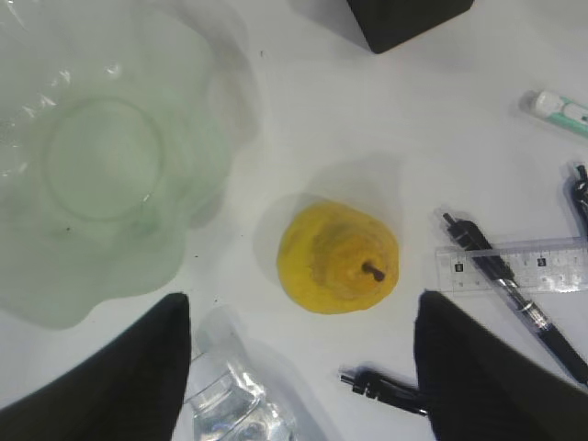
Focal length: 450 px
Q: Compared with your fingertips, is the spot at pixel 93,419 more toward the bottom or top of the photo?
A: The spot at pixel 93,419 is nearer the bottom of the photo than the fingertips.
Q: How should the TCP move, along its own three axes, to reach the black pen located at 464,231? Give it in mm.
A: In gripper coordinates, the offset from the fingertips to the black pen located at 464,231 is 107 mm right, 49 mm down and 168 mm forward.
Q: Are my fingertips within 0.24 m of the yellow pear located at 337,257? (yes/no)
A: yes
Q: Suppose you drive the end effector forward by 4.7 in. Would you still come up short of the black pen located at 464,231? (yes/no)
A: yes
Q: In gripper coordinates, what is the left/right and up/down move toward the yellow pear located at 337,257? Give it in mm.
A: It's 19 mm right and 35 mm down in the gripper's frame.
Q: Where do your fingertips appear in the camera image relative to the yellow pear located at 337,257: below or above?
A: In the camera image, the fingertips are below the yellow pear located at 337,257.
